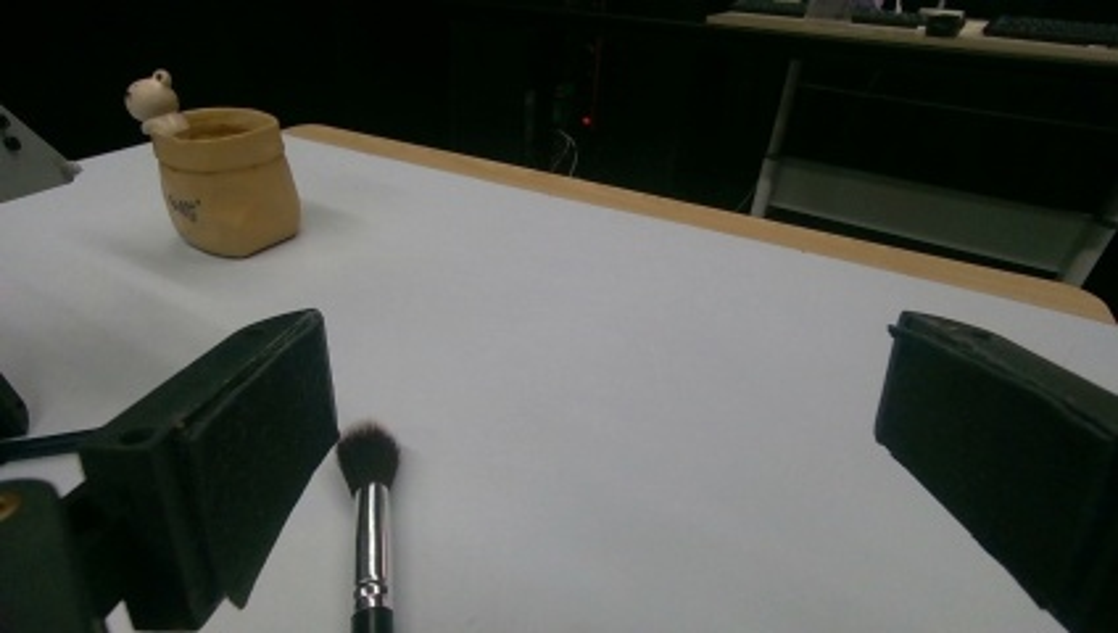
Hit the cup from its left side, as seen in the image: would it move toward the picture's middle? -> yes
Suppose you stand behind the camera facing the same way. Which shoulder, right or left, is the cup farther from? -> right
